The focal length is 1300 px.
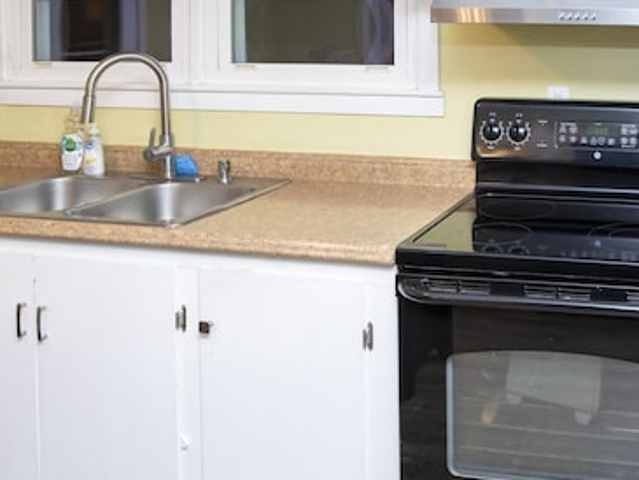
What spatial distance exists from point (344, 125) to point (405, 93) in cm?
21

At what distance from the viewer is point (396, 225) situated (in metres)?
3.02

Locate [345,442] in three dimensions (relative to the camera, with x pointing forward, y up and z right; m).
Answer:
(2.91, -0.45, 0.06)

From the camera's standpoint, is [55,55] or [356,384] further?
[55,55]

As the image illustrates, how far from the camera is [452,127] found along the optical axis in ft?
11.5

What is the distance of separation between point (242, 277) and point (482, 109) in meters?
0.83

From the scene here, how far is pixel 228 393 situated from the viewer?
2987mm

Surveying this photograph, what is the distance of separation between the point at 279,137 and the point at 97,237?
2.80 feet

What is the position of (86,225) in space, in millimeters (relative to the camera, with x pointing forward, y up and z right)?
(3064, 35, -545)

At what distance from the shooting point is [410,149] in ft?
11.7

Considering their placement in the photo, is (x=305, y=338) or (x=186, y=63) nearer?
(x=305, y=338)

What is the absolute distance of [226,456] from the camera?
9.91ft

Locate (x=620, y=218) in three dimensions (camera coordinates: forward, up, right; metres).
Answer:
(3.13, 0.05, 0.72)

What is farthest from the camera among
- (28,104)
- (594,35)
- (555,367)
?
(28,104)

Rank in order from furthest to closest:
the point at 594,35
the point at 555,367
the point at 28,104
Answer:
the point at 28,104
the point at 594,35
the point at 555,367

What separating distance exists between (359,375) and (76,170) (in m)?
1.33

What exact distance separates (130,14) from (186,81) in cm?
30

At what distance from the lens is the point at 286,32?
376cm

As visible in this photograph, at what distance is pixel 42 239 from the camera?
10.2ft

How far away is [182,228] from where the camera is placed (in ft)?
9.75

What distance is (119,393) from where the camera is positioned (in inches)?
121

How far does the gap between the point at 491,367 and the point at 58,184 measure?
1.56 metres
